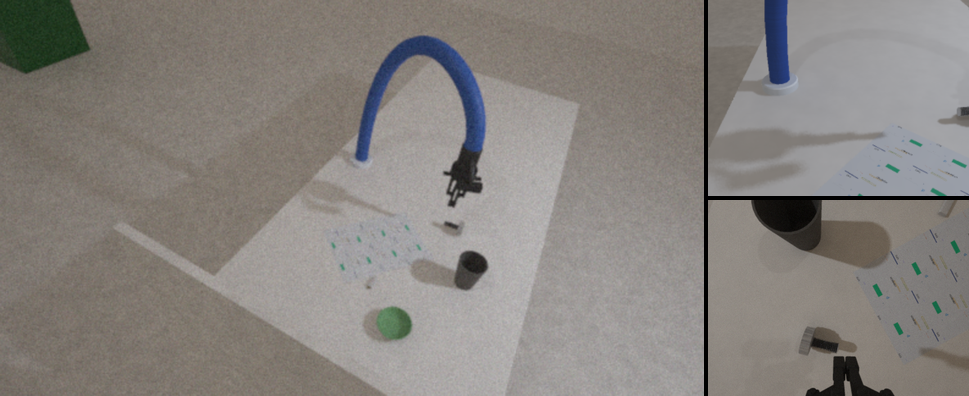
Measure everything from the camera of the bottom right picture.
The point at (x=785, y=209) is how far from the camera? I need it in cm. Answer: 21.7
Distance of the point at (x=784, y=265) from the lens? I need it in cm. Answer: 26.3
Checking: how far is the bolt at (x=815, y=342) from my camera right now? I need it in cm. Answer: 24.0
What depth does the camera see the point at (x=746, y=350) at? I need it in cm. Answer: 26.7
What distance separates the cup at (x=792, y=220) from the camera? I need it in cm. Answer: 24.3
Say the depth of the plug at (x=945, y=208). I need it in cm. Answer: 25.6
